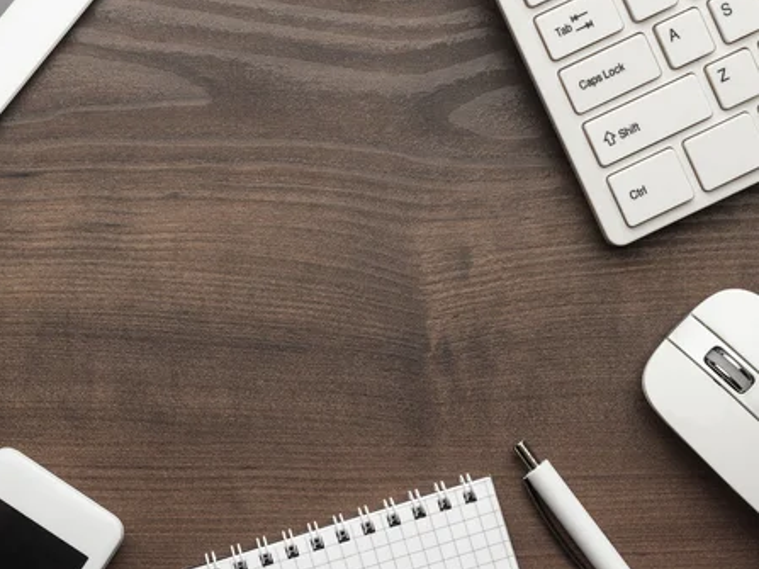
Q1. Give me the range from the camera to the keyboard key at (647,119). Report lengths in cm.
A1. ~45.9 centimetres

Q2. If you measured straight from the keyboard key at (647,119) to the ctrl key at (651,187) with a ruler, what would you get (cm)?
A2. ~2.0 centimetres

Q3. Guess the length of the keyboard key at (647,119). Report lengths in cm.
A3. ~3.6 centimetres

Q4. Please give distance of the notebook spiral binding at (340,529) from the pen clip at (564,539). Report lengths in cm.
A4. ~6.8 centimetres

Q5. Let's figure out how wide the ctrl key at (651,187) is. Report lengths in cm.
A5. ~2.2 centimetres

